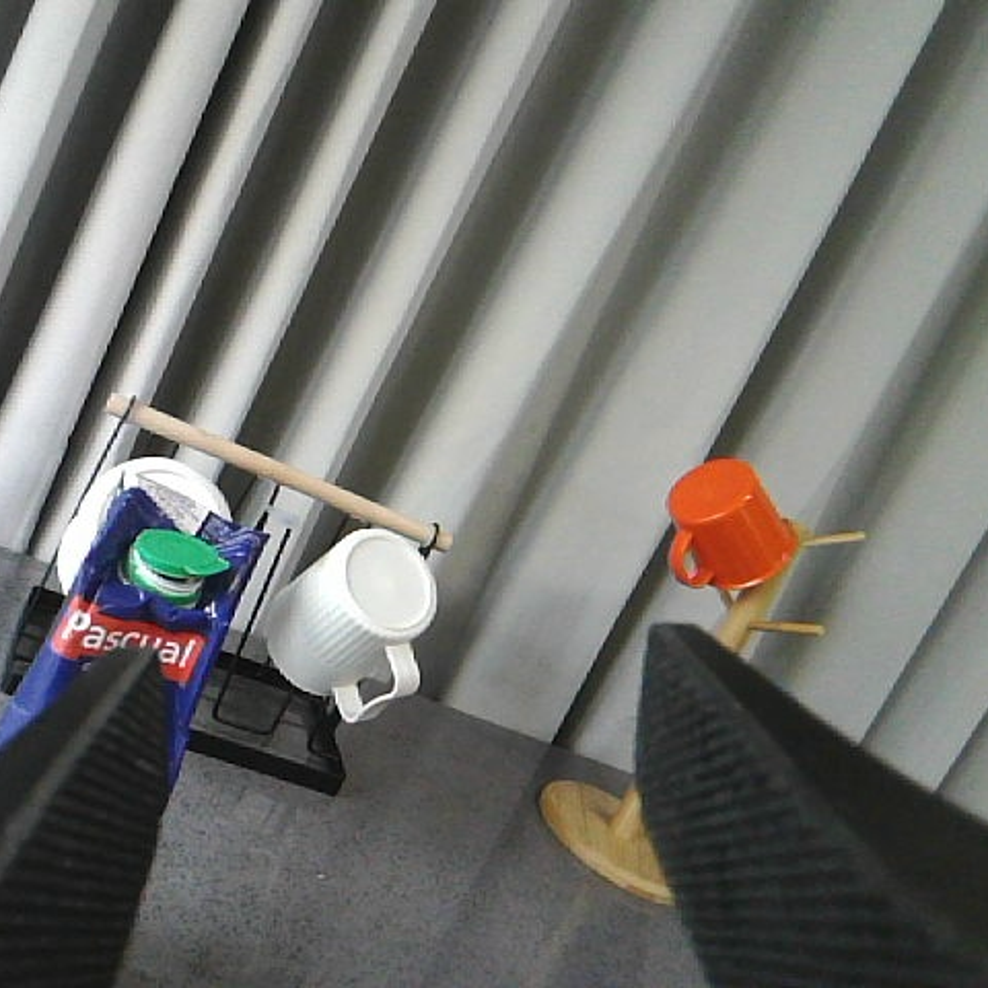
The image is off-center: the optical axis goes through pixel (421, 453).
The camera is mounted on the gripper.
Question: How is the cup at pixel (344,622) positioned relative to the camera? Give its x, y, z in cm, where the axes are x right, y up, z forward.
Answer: -4.4, -10.1, 60.3

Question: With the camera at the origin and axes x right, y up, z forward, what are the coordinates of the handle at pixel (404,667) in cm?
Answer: -0.9, -12.9, 60.6

